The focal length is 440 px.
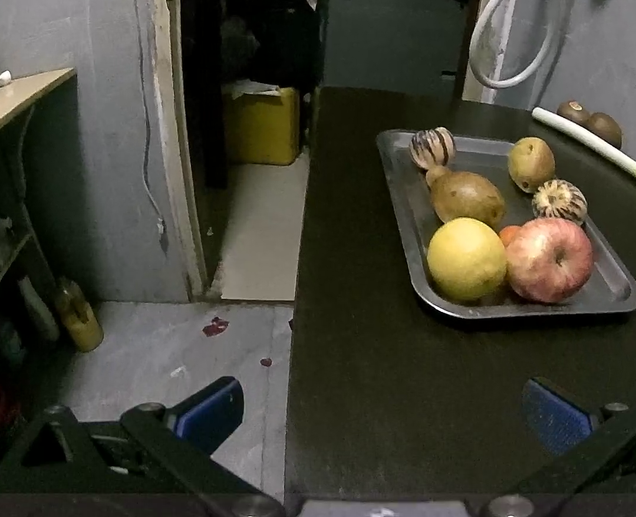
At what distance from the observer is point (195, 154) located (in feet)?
3.808

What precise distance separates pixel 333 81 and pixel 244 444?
1.064 meters

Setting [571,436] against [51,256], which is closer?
[571,436]

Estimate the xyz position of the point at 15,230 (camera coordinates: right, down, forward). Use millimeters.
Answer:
(-833, -83, 991)

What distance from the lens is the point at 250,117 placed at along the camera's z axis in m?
1.814

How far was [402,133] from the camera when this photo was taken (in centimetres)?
51.2

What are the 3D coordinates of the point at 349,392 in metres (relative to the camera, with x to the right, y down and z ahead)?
(0.017, 0.079, 0.252)

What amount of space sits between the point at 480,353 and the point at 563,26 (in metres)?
0.815

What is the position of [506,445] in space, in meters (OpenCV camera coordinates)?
(0.106, 0.108, 0.219)

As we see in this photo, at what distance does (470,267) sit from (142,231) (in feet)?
3.591

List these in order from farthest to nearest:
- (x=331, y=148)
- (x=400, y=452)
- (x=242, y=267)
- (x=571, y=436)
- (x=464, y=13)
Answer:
(x=242, y=267) → (x=464, y=13) → (x=331, y=148) → (x=400, y=452) → (x=571, y=436)

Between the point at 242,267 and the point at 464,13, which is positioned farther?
the point at 242,267

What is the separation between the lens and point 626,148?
55.7 centimetres

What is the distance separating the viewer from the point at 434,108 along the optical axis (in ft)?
2.085

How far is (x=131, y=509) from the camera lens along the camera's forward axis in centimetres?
5.5

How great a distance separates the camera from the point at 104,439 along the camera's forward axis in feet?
0.281

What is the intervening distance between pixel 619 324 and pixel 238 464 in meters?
0.902

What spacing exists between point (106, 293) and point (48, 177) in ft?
1.450

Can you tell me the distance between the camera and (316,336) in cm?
28.6

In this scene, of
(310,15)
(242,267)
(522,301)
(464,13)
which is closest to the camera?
(522,301)

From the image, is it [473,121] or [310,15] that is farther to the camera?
[310,15]

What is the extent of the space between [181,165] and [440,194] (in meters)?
0.866

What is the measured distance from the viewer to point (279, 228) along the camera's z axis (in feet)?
5.361
